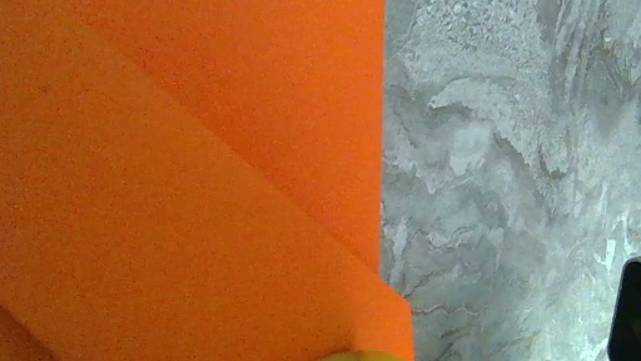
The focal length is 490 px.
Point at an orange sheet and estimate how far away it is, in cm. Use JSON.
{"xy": [107, 218], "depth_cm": 5.8}
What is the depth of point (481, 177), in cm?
14.8
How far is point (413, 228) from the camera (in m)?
0.12
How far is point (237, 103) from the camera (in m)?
0.07
